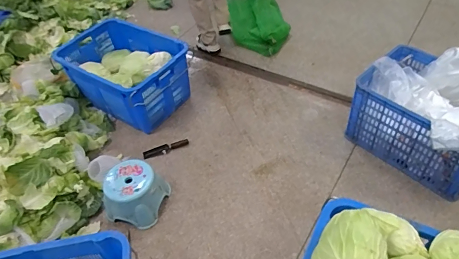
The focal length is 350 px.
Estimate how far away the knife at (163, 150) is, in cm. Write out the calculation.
Edge pixels: (143, 156), (189, 141)
Physical size parallel to the image plane ≈ 25.9 cm
Apparent size = √((189 − 143)² + (156 − 141)²) = 48 px
Depth = focal length × physical size ÷ apparent size = 350 × 25.9 ÷ 48 = 188.9 cm
